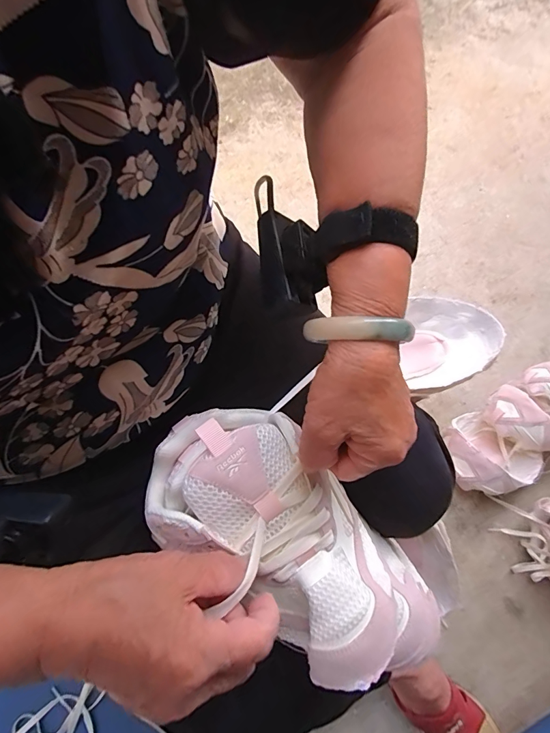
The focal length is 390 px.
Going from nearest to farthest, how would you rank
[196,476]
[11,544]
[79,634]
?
[79,634] → [11,544] → [196,476]

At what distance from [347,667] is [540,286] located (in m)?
0.96

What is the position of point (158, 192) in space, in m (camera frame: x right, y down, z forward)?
(-0.060, -0.090, 0.200)

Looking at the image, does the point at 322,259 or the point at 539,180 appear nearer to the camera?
the point at 322,259

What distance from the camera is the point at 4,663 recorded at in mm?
169

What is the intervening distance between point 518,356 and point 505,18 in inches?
56.73

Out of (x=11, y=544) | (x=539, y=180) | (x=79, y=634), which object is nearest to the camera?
(x=79, y=634)

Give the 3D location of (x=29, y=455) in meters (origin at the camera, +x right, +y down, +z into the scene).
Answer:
(-0.164, 0.059, 0.258)

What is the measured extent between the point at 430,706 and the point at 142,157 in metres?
0.71

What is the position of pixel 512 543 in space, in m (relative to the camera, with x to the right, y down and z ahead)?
(0.421, 0.313, 0.686)

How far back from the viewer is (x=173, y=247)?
0.740 ft

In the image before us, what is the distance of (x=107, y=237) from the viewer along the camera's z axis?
19.2cm

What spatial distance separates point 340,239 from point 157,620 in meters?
0.22

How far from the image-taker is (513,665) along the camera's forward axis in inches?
23.99

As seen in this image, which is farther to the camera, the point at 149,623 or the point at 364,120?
the point at 364,120

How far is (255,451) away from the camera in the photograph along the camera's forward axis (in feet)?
0.87

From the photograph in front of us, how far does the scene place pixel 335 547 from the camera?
272mm

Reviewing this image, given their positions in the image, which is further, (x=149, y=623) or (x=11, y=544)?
(x=11, y=544)

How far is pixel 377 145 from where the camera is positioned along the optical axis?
21.7cm

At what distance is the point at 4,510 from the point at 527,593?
0.79m

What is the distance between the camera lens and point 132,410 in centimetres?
28.4

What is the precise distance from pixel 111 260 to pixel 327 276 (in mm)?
123

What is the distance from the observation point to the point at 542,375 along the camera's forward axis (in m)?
0.70
